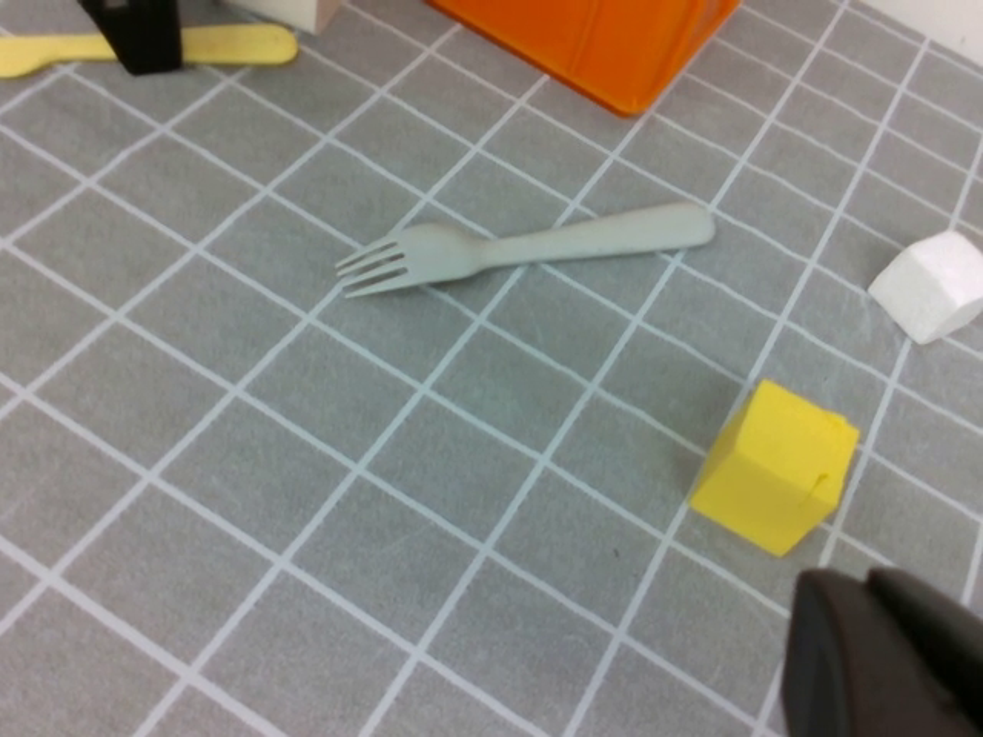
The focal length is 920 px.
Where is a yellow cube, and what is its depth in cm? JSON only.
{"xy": [771, 465], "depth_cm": 28.5}
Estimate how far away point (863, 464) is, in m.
0.339
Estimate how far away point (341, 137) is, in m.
0.373
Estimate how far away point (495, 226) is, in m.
0.365
